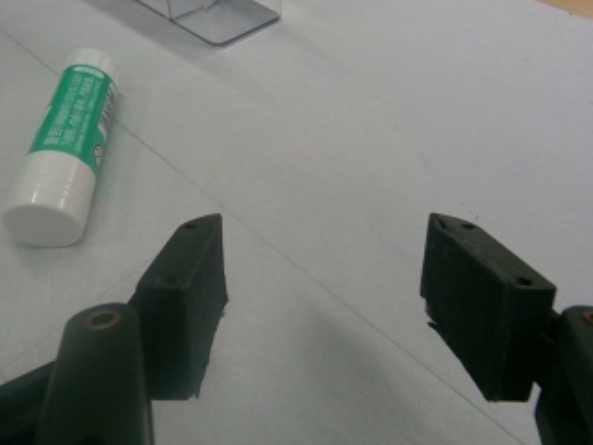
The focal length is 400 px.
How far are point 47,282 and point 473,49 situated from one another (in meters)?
0.266

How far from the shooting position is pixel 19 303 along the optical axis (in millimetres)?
136

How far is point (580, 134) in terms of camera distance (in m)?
0.212

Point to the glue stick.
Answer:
(65, 141)

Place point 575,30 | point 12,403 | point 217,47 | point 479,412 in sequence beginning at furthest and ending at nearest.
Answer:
point 575,30 > point 217,47 > point 479,412 > point 12,403

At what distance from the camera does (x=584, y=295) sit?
15.5 cm

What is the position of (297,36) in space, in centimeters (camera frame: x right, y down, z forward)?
(0.0, -11.7, 25.1)

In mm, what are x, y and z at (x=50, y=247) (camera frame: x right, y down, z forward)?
(-93, 9, 149)

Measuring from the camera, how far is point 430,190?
181 mm

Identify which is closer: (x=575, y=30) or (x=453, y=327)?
(x=453, y=327)

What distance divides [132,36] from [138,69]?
3.6cm

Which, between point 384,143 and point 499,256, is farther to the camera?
point 384,143

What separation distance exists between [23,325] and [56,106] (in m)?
0.086

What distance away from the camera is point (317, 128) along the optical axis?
7.87 inches

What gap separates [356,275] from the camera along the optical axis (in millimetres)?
153

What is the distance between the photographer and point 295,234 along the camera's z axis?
16.2 centimetres

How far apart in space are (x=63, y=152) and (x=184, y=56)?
112 mm

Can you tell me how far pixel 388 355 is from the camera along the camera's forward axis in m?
0.136
